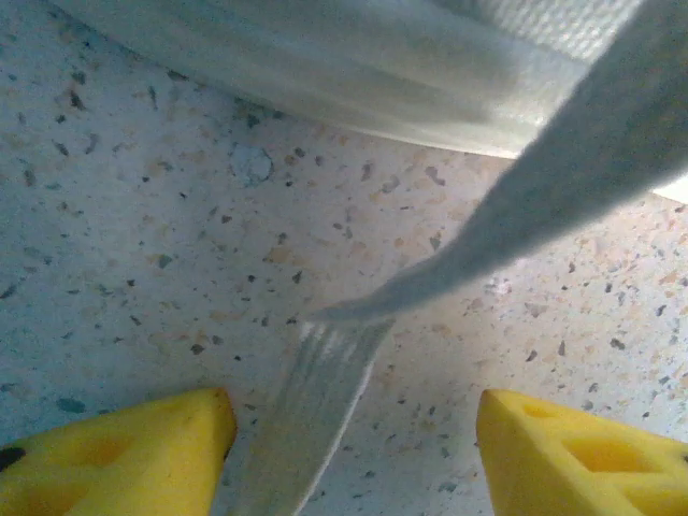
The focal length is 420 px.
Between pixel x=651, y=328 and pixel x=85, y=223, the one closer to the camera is pixel x=85, y=223.
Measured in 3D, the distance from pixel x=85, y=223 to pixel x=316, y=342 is 5.2cm.
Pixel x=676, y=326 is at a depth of 10.1cm.
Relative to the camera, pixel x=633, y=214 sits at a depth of 9.2cm.
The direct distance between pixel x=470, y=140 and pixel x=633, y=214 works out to 4.3cm.
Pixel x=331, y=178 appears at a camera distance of 8.3cm.
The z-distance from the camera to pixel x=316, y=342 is 9.1cm.
